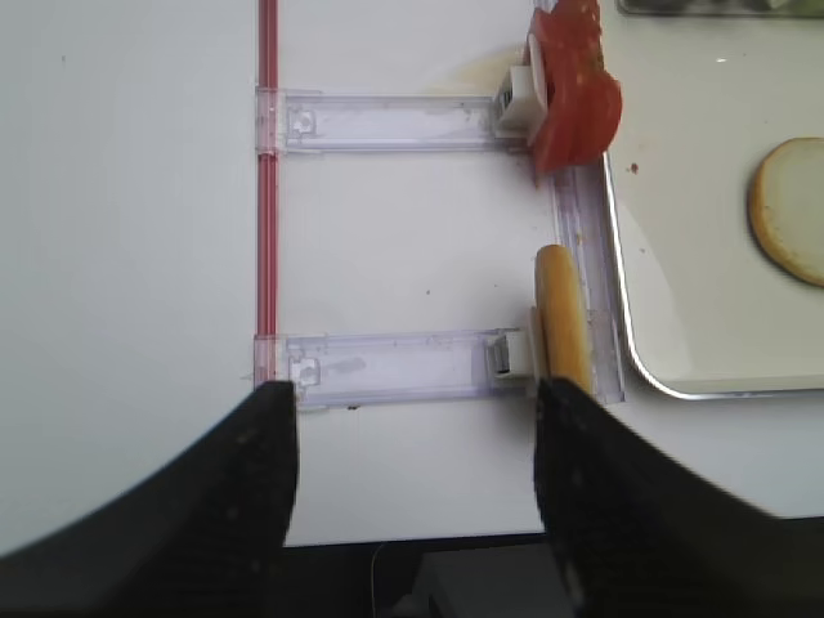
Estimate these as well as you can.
Q1. gripper has to go right for the tomato slice at pixel (576, 134)? (yes/no)
A1. yes

Q2. Tell me how much farther the gripper must advance to line up with the tomato slice at pixel (576, 134). (Unit: inches) Reply in plain English.
A2. Along the gripper's pointing direction, the tomato slice at pixel (576, 134) lies ahead of the fingertips by 8.4 in.

